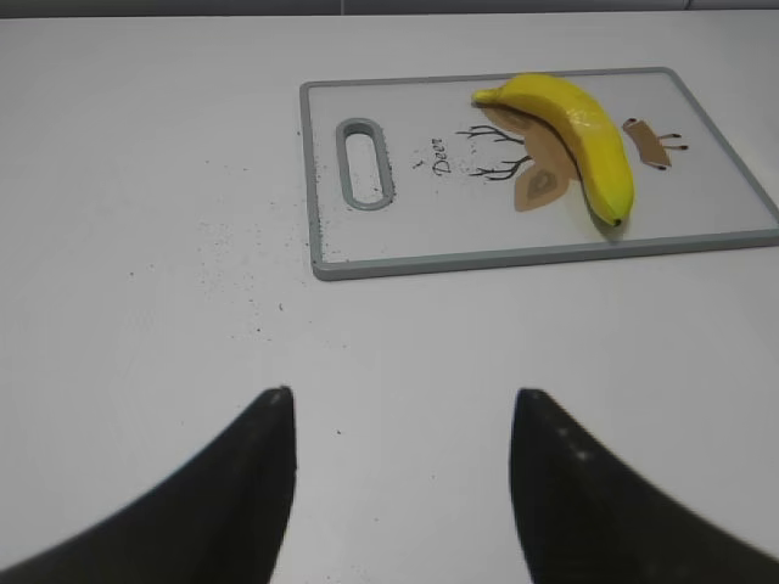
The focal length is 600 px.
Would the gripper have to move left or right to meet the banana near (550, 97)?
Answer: right
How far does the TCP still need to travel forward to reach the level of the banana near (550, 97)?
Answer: ~41 cm
